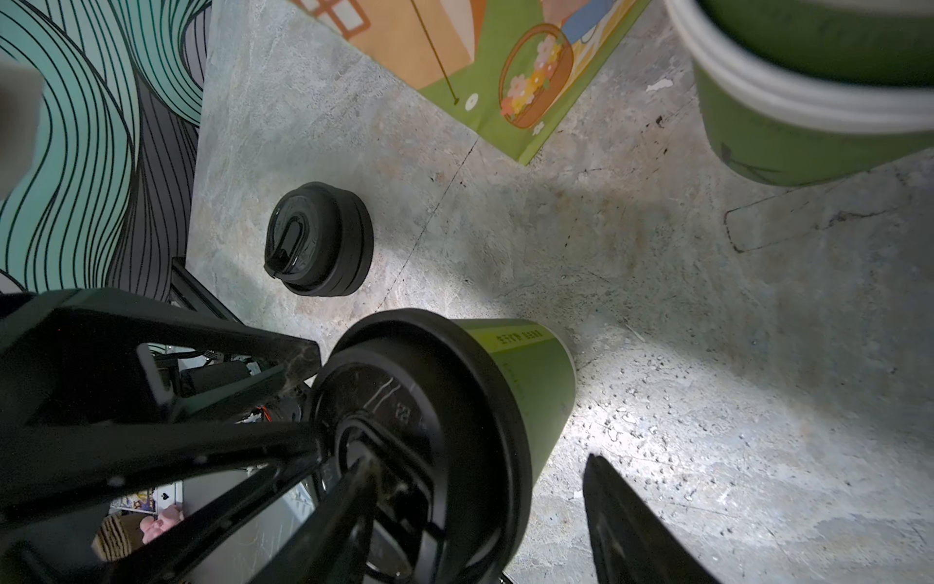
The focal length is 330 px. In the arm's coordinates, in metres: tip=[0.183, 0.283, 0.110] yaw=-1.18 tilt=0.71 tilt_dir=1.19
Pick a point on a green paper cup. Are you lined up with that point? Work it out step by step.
Green paper cup: pixel (861, 124)
Spot straight below the gripper: (477, 475)
Gap right in the image ~ 0.076 m
Gap up in the image ~ 0.077 m
Image right, in the arm's axes = (cos(yaw), sin(yaw)) = (cos(-1.18), sin(-1.18)) = (0.381, -0.925)
Image up, in the arm's axes = (-sin(yaw), cos(yaw)) = (0.925, 0.381)
Move = gap right * image right + gap up * image up = 0.076 * (0.381, -0.925) + 0.077 * (0.925, 0.381) = (0.100, -0.041) m
Goal = tip + move = (0.183, 0.283) + (0.100, -0.041) = (0.283, 0.242) m
Distance to move = sqrt(0.100**2 + (-0.041)**2) = 0.108 m
Lined up (within 0.02 m)? 0.108 >= 0.02, so no
